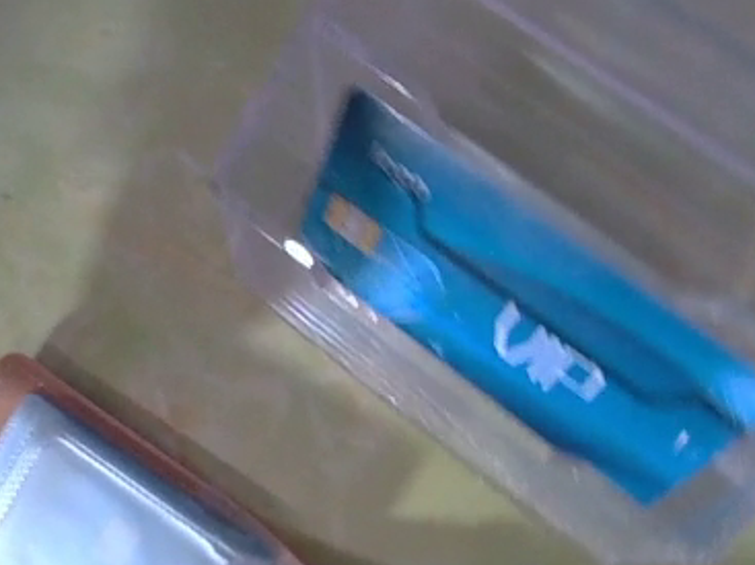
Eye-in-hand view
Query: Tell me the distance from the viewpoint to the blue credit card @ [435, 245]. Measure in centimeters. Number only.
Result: 14.4
